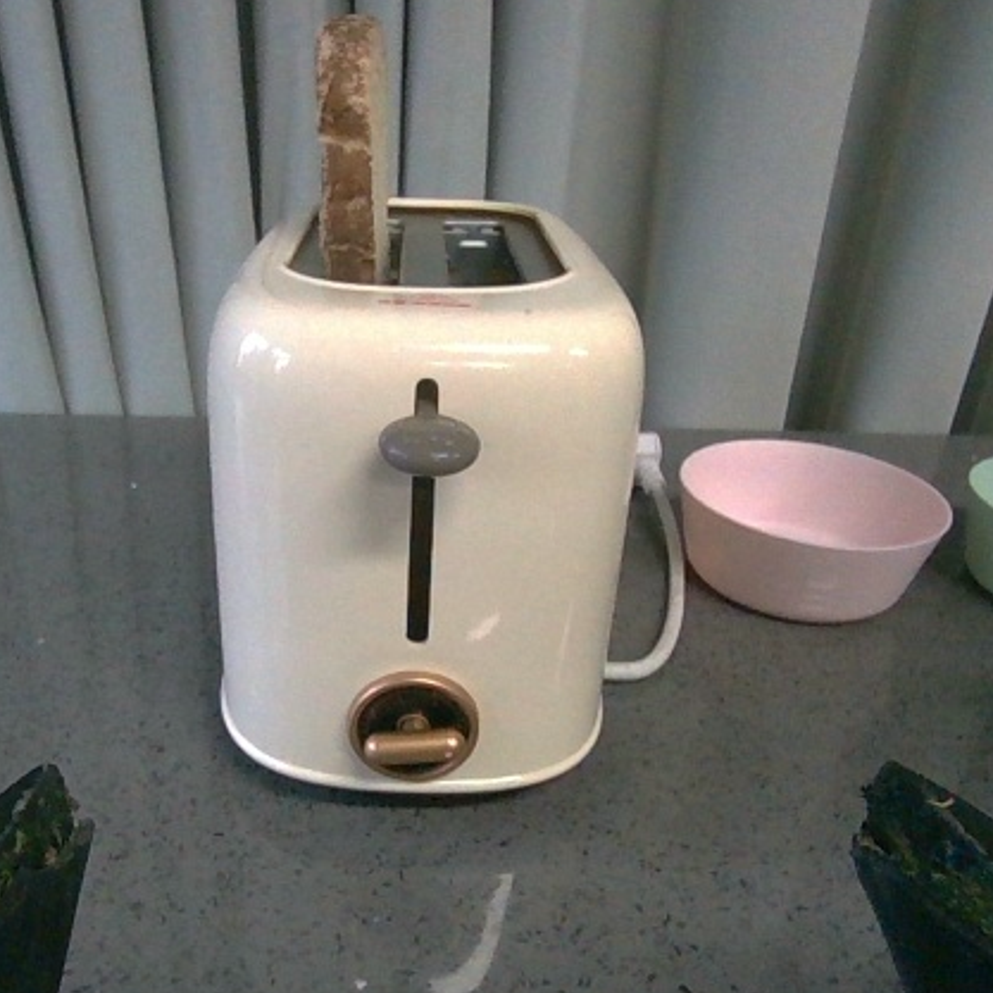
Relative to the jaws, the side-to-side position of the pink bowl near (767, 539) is sixteen centimetres right.
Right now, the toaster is thirteen centimetres from the gripper tips.
